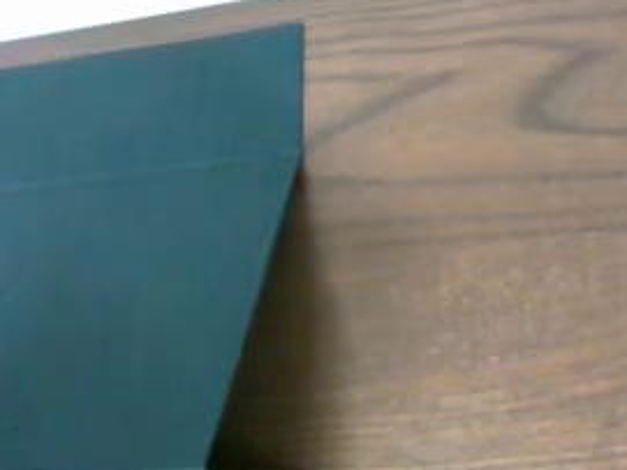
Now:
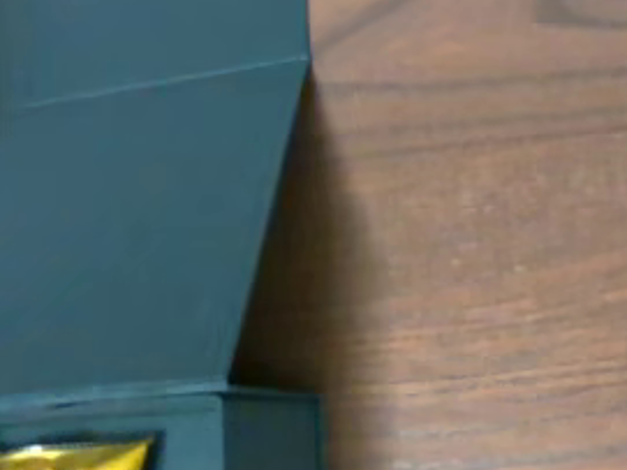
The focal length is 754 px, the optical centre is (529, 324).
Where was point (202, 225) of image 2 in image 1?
[190, 311]
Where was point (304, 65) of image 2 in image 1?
[296, 160]
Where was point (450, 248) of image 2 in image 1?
[428, 338]
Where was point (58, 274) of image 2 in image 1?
[47, 354]
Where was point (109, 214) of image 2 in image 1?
[101, 296]
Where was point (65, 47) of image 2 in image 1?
[70, 133]
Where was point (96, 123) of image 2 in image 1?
[93, 207]
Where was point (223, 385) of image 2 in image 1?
out of view
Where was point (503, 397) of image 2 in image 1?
out of view
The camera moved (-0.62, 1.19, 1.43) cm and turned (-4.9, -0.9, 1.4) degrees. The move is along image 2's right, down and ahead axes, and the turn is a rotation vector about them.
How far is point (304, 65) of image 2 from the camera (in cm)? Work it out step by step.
Same point in image 1: (296, 160)
Lens distortion: small
Corrected for the turn = (296, 160) rotated by (4.9, 0.9, -1.4) degrees = (299, 98)
Parallax in y = 98 - 65 = 33 px
Pixels from centre = 98 - 324 = -226 px
Depth = (focal length × move down - pixels from centre × move ahead) / parallax = (754 × 1.19 - (-226) × 1.43) / 33 = (897.26 - (-323.18)) / 33 = 1220.44 / 33 = 37.0 cm
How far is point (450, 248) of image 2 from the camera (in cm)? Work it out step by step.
Same point in image 1: (428, 338)
Lens distortion: small
Corrected for the turn = (428, 338) rotated by (4.9, 0.9, -1.4) degrees = (439, 276)
Parallax in y = 276 - 248 = 28 px
Pixels from centre = 276 - 324 = -48 px
Depth = (focal length × move down - pixels from centre × move ahead) / parallax = (754 × 1.19 - (-48) × 1.43) / 28 = (897.26 - (-68.64)) / 28 = 965.9 / 28 = 34.5 cm
